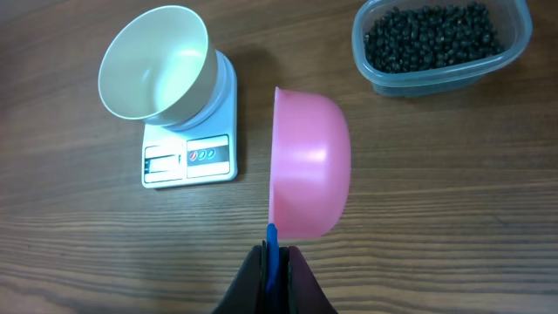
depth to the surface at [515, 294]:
269 mm
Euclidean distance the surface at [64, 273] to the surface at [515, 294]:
586 mm
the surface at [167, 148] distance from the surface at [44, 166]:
292 mm
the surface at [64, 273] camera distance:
437 mm
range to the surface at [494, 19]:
302 mm
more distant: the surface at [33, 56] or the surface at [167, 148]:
The surface at [33, 56]
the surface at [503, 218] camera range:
288 mm
